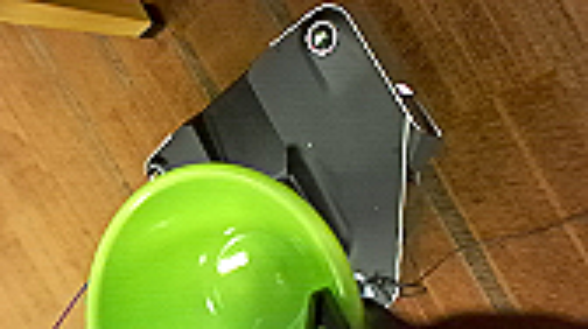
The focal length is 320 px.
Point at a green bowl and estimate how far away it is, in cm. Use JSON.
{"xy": [222, 257], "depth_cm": 16.4}
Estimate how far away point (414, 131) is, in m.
0.50
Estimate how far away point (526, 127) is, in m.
0.70
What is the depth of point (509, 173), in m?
0.74
